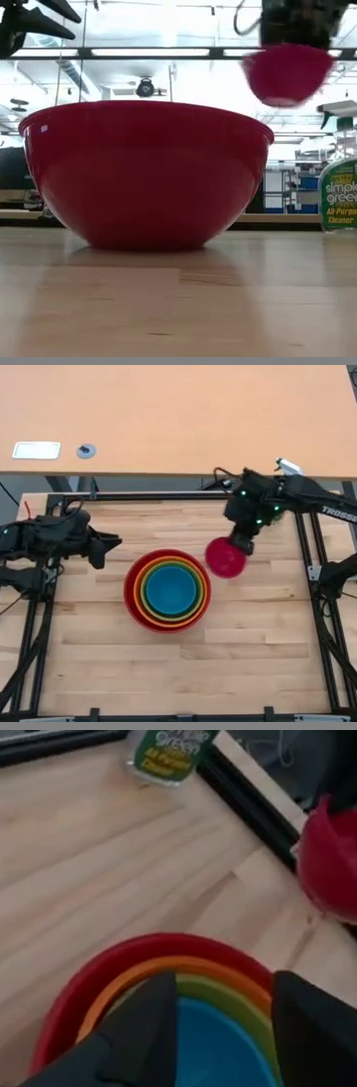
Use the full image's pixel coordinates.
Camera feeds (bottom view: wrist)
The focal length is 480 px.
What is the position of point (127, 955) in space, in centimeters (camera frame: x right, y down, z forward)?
(-3.6, 3.4, 34.1)

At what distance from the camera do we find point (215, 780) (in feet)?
2.430

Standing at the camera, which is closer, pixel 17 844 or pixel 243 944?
pixel 17 844

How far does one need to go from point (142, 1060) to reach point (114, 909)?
1.432 feet

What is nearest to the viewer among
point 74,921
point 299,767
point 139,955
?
point 139,955

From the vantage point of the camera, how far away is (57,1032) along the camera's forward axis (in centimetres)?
27.7

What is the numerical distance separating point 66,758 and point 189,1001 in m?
0.370

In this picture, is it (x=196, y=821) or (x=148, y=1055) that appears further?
(x=196, y=821)

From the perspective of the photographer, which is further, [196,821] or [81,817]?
[196,821]

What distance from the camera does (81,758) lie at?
24.00 inches

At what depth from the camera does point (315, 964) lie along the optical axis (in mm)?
627

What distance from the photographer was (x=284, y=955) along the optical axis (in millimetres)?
605

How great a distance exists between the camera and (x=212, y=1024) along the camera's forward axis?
0.368 m

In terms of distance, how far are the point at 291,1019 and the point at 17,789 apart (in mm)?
496

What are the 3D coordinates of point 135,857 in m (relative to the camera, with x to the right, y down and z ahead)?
(-0.050, -0.059, 0.560)

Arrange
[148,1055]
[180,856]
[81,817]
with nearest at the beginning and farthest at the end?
[148,1055] → [81,817] → [180,856]

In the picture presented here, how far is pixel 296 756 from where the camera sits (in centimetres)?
307.3

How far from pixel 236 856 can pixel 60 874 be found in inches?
10.98

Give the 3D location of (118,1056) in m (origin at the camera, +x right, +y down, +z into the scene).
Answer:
(-0.008, 0.021, 0.067)

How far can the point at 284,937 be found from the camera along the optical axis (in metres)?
0.628

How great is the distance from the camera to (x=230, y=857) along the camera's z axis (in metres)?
0.663

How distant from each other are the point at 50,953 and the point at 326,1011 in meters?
0.374

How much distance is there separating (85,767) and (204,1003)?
365mm
